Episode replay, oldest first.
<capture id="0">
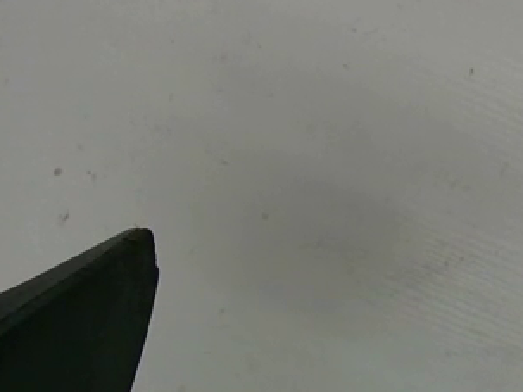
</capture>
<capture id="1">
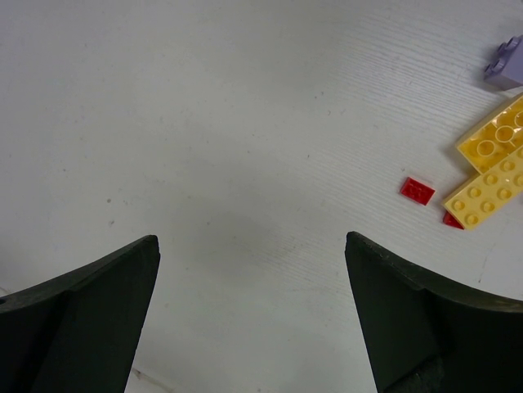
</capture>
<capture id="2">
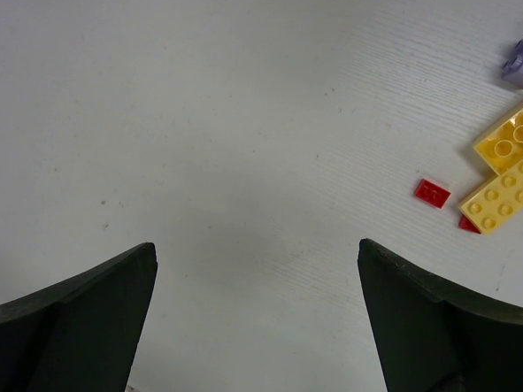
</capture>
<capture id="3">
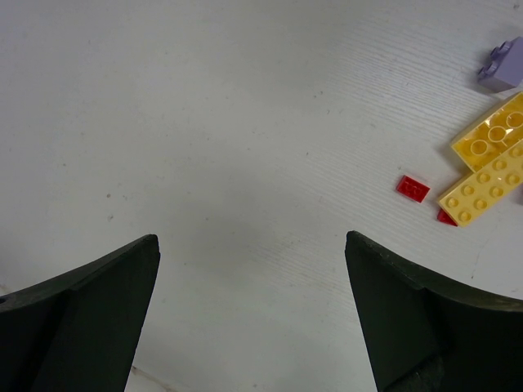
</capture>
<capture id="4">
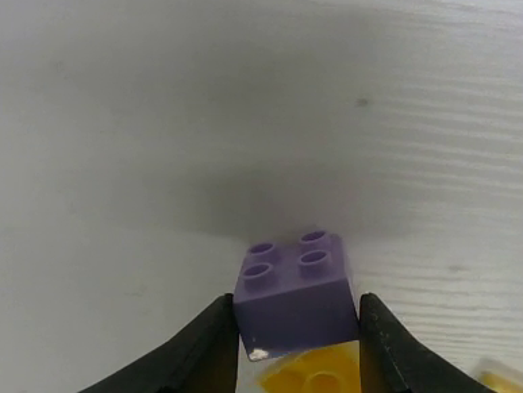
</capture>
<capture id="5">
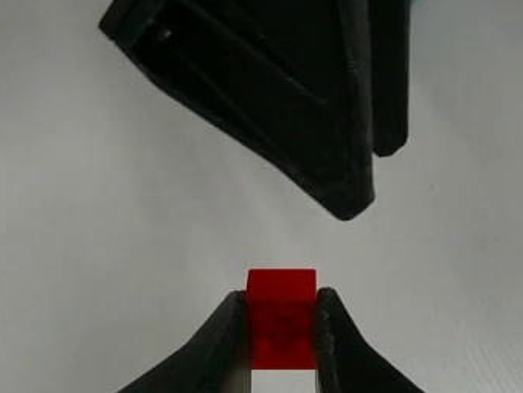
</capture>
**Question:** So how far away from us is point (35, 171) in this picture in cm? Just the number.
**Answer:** 43

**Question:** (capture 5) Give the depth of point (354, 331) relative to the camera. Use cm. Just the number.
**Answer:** 11

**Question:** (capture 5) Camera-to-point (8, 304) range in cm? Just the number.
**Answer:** 40

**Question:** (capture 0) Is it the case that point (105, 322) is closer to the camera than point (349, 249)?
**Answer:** Yes.

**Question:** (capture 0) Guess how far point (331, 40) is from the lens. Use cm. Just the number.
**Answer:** 32

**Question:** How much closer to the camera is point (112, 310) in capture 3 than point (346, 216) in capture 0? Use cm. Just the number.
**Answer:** 24

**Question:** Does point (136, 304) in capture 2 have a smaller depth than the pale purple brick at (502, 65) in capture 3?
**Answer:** Yes.

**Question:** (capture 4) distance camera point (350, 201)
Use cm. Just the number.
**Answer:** 16

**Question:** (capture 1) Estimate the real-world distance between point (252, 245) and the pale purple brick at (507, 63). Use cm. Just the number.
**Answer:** 26

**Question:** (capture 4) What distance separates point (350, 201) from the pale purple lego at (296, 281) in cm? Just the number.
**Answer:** 4

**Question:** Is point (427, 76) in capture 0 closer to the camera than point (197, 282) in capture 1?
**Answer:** Yes.

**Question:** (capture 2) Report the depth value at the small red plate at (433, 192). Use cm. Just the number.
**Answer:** 29

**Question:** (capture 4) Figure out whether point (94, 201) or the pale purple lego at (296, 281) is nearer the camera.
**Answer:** pale purple lego at (296, 281)

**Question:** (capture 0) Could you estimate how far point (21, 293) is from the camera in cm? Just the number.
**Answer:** 11

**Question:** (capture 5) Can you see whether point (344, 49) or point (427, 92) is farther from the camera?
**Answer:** point (427, 92)

